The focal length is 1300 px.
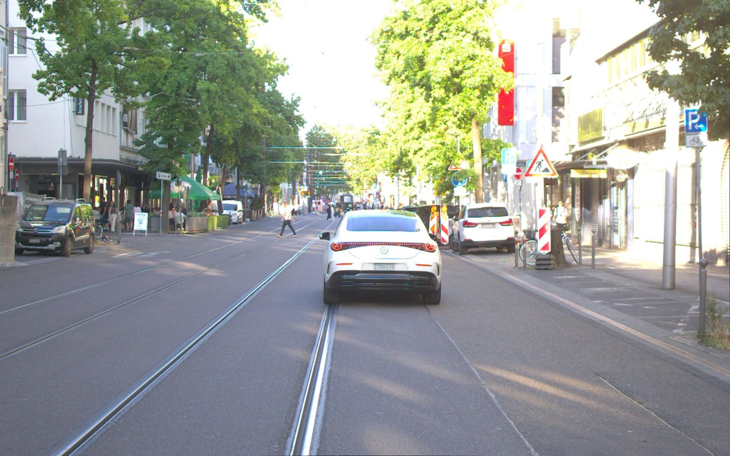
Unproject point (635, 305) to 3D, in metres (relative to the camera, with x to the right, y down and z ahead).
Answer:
(4.36, 1.31, 20.79)

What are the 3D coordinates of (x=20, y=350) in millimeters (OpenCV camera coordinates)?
(-3553, 1314, 13534)

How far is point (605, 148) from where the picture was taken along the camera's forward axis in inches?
1830

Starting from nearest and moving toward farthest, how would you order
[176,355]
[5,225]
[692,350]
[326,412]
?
[326,412] → [176,355] → [692,350] → [5,225]

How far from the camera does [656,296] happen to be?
866 inches

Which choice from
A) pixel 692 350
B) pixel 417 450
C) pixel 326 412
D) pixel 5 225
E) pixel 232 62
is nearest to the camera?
pixel 417 450

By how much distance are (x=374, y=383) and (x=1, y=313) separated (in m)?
8.60

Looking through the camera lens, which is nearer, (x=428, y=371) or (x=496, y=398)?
(x=496, y=398)

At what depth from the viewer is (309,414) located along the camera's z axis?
31.6 feet

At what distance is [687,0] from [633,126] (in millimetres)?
26488

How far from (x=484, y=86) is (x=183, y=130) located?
935 inches

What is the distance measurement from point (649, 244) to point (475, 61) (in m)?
11.3

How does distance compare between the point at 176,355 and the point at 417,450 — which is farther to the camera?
the point at 176,355

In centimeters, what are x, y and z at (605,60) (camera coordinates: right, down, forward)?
(866, -578, 4644)

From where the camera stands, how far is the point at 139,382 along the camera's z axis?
36.8 ft

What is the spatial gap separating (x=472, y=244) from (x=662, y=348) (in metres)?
29.3

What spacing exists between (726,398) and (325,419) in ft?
12.0

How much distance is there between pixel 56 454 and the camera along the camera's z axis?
26.1ft

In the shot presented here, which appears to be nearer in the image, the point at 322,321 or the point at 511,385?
the point at 511,385

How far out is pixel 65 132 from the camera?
65.7 m

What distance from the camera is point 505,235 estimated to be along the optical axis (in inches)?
1712

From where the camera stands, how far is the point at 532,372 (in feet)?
39.9

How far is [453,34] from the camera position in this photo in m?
53.4
